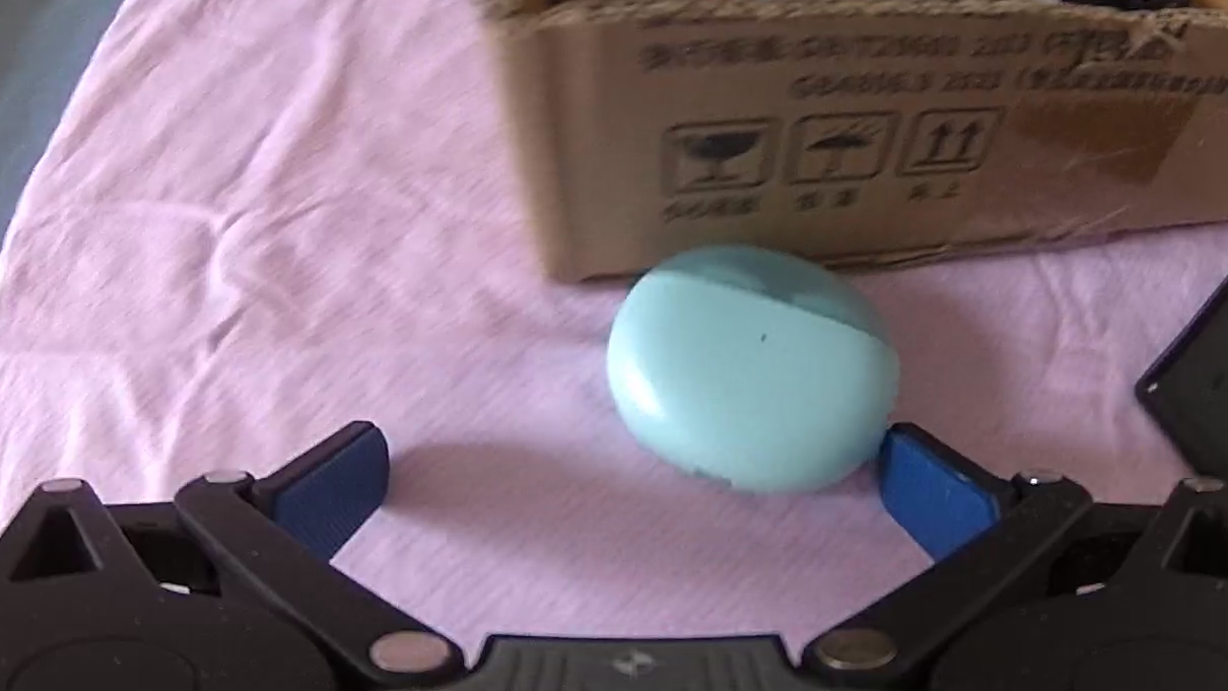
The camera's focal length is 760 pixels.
Relative to the pink cloth @ (266, 234), is steering to the left a move toward or away from it?
toward

To drag the pink cloth @ (266, 234) toward the centre of the photo, which way should it be pulled, right or left?
right

